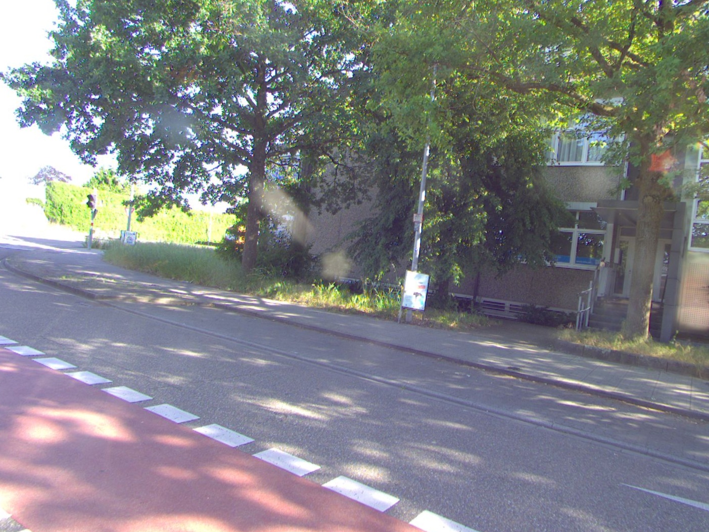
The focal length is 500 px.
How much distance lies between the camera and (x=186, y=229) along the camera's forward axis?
258 ft

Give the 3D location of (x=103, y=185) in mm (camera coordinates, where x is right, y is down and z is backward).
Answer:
(-34665, -10664, -72436)

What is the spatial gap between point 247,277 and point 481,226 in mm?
7545

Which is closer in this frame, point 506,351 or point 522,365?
point 522,365

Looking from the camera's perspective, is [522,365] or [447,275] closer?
[522,365]

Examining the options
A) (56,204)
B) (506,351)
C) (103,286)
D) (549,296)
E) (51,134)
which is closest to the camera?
(506,351)

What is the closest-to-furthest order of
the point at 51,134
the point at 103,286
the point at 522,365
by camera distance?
the point at 522,365, the point at 103,286, the point at 51,134

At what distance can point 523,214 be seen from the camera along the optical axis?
14113 mm

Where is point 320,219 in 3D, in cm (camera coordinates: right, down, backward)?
(-167, -227, -2545)

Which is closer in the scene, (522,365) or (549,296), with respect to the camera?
(522,365)

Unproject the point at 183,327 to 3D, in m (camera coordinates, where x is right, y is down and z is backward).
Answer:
(-3.17, 1.10, -9.60)

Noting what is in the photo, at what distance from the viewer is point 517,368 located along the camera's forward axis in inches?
320

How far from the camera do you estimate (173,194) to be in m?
20.0

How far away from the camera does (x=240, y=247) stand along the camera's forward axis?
65.1ft

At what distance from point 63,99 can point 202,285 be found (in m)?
5.93

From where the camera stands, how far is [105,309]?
34.9 feet

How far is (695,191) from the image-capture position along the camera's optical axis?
13266 mm

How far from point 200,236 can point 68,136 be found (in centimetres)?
6774

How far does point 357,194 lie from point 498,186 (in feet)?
26.7

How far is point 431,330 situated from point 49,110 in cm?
1204

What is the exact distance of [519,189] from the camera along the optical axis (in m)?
14.3

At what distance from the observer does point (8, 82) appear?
13.7 metres

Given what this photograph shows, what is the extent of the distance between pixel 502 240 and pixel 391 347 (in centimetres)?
904
